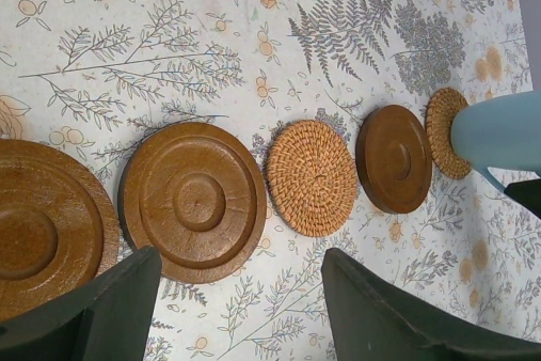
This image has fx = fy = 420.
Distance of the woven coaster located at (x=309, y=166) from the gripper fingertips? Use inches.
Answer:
8.3
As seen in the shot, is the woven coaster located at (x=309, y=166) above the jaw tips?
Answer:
yes
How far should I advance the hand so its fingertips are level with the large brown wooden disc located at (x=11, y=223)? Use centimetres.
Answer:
5.1
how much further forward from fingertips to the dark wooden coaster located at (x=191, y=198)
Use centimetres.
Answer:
10.3
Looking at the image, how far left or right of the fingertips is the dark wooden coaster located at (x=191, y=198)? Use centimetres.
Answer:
left: 3.6
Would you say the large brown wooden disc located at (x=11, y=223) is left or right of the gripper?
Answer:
left
